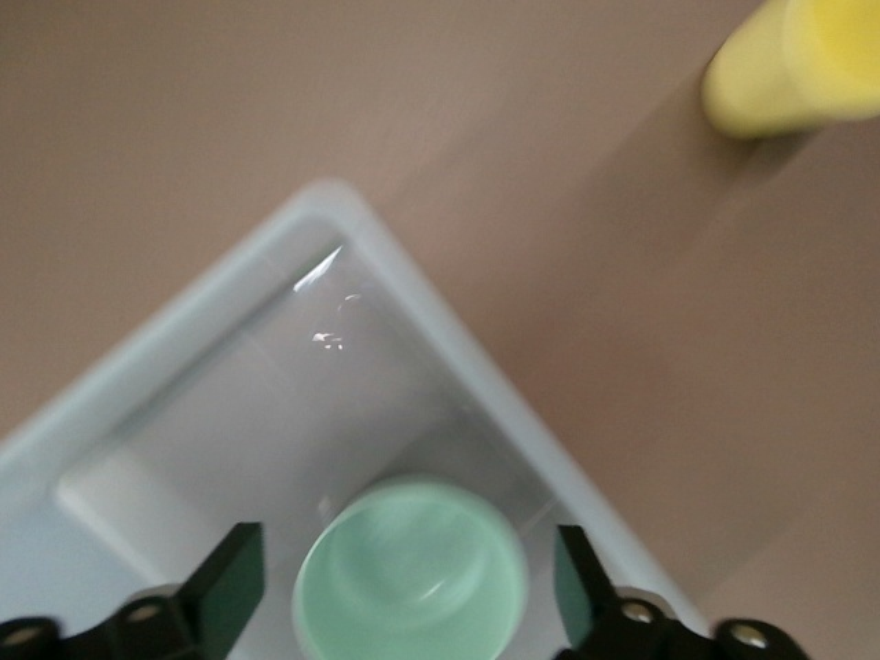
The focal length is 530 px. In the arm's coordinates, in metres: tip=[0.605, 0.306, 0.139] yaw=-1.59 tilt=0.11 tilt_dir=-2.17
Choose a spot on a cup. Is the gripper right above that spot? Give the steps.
Cup: pixel (417, 574)
Going straight down, the gripper lands at: (402, 404)
Error right in the picture ≈ 0.005 m
Error up in the picture ≈ -0.101 m
Picture right, in the arm's axes = (cos(yaw), sin(yaw)) = (cos(-1.59), sin(-1.59)) = (-0.019, -1.000)
Picture up, in the arm's axes = (-sin(yaw), cos(yaw)) = (1.000, -0.019)
Move = error right × picture right + error up × picture up = 0.005 × (-0.019, -1.000) + (-0.101) × (1.000, -0.019) = (-0.101, -0.003) m
Goal = tip + move = (0.605, 0.306) + (-0.101, -0.003) = (0.504, 0.303) m
Length of the move = √((-0.101)² + (-0.003)²) = 0.101 m
Lined up (within 0.02 m)? 0.101 ≥ 0.02, so no
